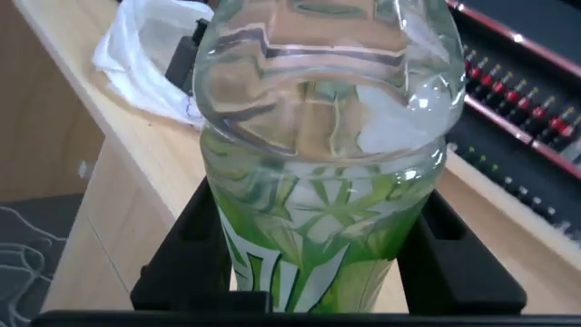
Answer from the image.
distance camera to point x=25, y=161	1.125m
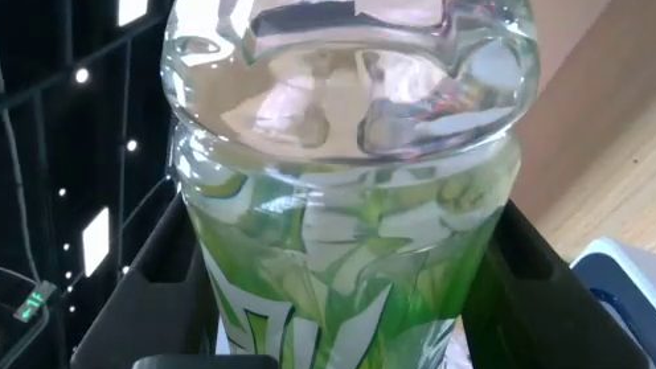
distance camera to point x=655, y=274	0.148m
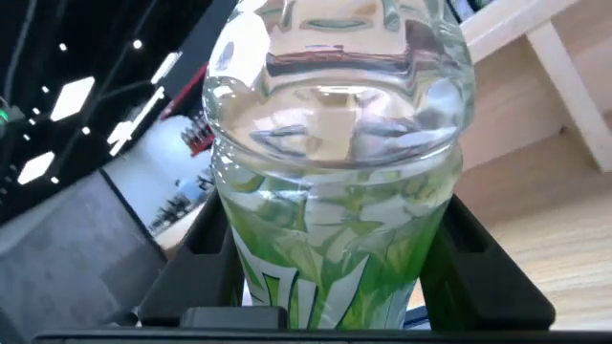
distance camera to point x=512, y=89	0.368m
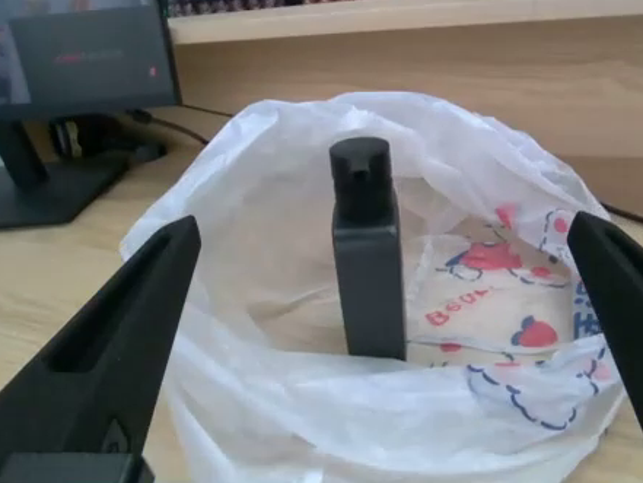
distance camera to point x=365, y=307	0.262m
